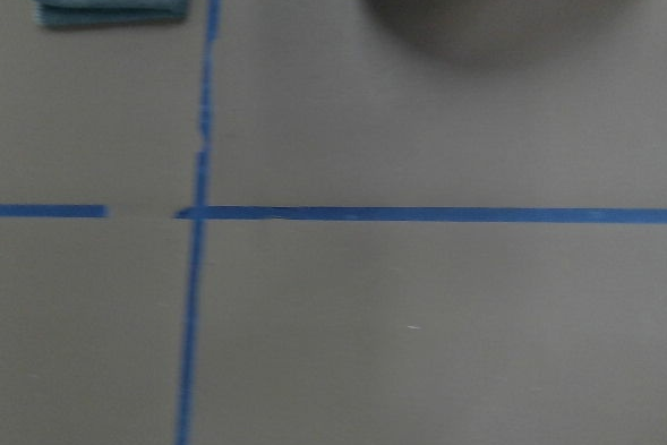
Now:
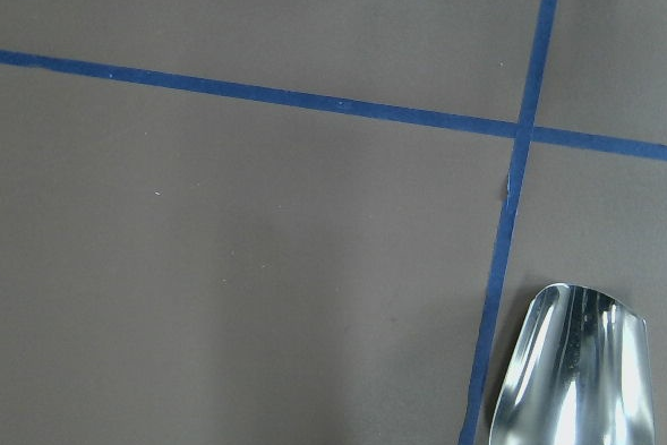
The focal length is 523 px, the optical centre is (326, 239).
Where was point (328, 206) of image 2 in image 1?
out of view
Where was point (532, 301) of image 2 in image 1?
out of view
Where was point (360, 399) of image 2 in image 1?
out of view
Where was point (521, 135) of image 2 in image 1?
out of view
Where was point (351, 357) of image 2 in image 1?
out of view
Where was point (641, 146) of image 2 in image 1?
out of view
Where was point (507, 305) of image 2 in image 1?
out of view
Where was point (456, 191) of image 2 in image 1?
out of view
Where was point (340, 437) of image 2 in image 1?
out of view
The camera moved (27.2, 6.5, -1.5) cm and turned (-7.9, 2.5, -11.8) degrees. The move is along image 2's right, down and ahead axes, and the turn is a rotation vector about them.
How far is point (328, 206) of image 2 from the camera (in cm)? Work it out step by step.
Same point in image 1: out of view, so can't triangulate
Depth by eye ~ 35.8 cm
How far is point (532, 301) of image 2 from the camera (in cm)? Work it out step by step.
Same point in image 1: out of view, so can't triangulate
Depth by eye ~ 34.4 cm
